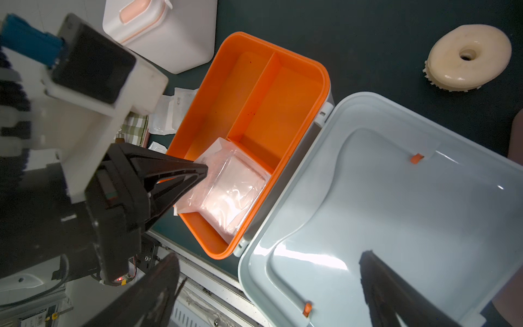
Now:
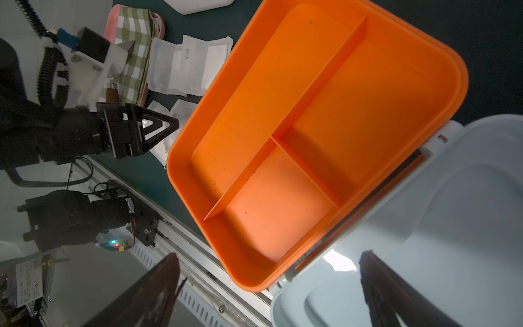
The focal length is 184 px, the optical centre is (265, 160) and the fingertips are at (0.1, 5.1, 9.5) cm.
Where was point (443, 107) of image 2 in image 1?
[319, 95]
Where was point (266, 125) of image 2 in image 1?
[226, 132]
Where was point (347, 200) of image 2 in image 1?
[276, 166]
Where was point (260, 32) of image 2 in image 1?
[218, 74]
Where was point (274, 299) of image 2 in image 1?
[240, 263]
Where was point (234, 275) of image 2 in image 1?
[209, 250]
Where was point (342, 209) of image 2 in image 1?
[273, 173]
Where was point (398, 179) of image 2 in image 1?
[309, 149]
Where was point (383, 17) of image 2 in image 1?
[281, 51]
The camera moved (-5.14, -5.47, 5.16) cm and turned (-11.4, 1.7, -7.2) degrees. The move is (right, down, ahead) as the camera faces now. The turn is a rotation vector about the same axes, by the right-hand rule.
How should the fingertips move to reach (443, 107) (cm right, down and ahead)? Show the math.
Match in image 1: (319, 95)
Lens distortion: small
With the camera's turn undone = (319, 95) rotated by (11.4, -1.7, 7.2) degrees = (329, 59)
Parallax in x = 329 - 443 = -114 px
Pixels from centre = 329 - 265 = 64 px
Depth = (focal length · move right - pixels from centre · move ahead) / parallax = (184 · (-5.14) - 64 · 5.16) / (-114) = (-945.76 - 330.24) / (-114) = -1276 / (-114) = 11.2 cm
Right of the camera ≈ 10.9 cm
Down from the camera ≈ -3.0 cm
From the fingertips = (right, down, depth) - fingertips = (10.9, -3.0, 11.2) - (0.1, 5.1, 9.5) = (10.8, -8.1, 1.7) cm
Would closing now pinch that exact spot? no
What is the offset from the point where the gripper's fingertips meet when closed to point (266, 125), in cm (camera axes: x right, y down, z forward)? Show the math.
Match in image 1: (226, 132)
Lens distortion: small
With the camera's turn undone = (226, 132) rotated by (11.4, -1.7, 7.2) degrees = (224, 87)
Parallax in x = 224 - 266 = -42 px
Pixels from centre = 224 - 265 = -41 px
Depth = (focal length · move right - pixels from centre · move ahead) / parallax = (184 · (-5.14) - (-41) · 5.16) / (-42) = (-945.76 - (-211.56)) / (-42) = -734.2 / (-42) = 17.5 cm
Right of the camera ≈ 0.1 cm
Down from the camera ≈ -3.1 cm
From the fingertips = (right, down, depth) - fingertips = (0.1, -3.1, 17.5) - (0.1, 5.1, 9.5) = (0.0, -8.2, 8.0) cm
Would closing now pinch that exact spot? no
